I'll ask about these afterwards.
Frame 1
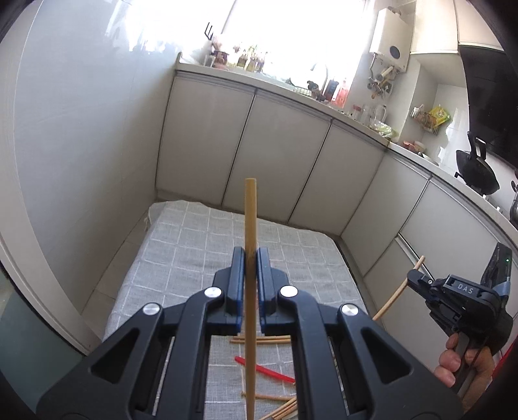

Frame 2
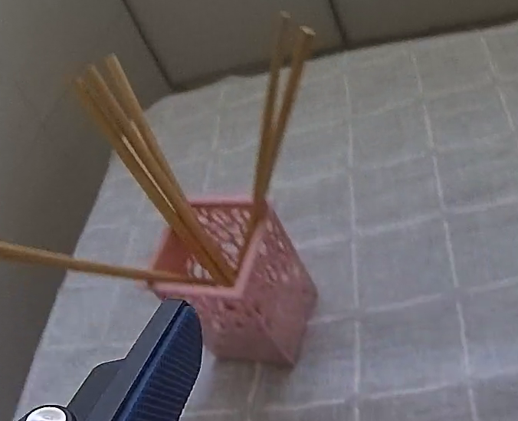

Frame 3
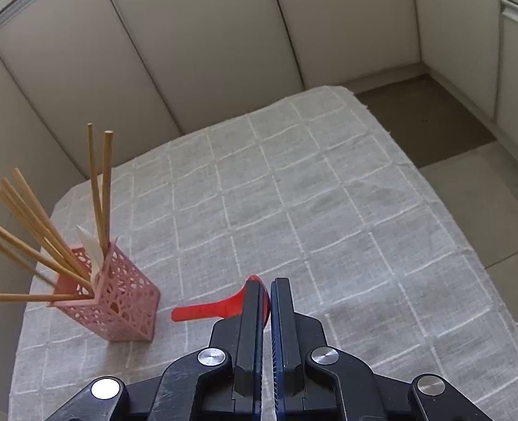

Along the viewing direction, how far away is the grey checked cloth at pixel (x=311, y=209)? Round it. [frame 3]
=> 38 centimetres.
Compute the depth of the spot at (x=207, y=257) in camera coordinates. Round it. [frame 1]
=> 45 centimetres.
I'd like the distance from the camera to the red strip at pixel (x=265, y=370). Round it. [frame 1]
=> 25 centimetres.
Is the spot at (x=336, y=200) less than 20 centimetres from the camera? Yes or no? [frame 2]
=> No.
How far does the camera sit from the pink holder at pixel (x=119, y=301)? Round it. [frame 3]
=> 30 centimetres.
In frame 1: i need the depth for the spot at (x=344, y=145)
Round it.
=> 92 centimetres.
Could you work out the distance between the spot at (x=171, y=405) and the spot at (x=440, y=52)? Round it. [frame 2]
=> 51 centimetres.
